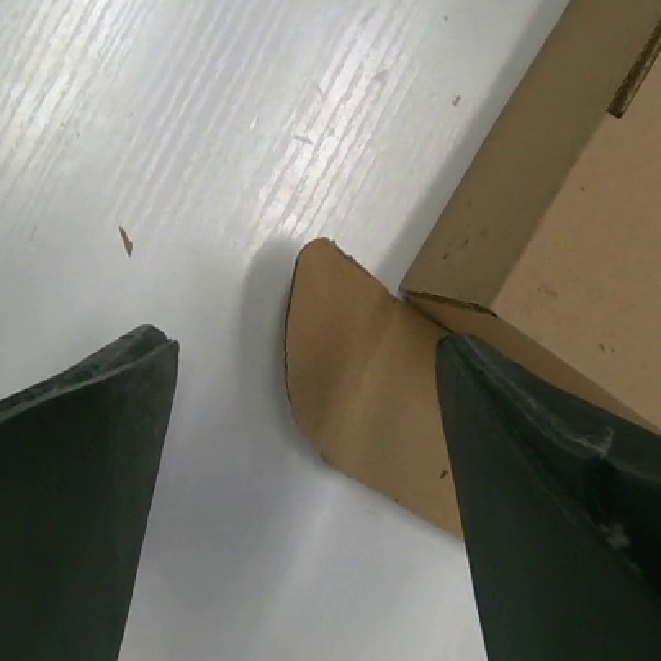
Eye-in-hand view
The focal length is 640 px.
lateral correction for the box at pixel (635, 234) ... right
forward TCP travel left to the box ... 3.3 cm
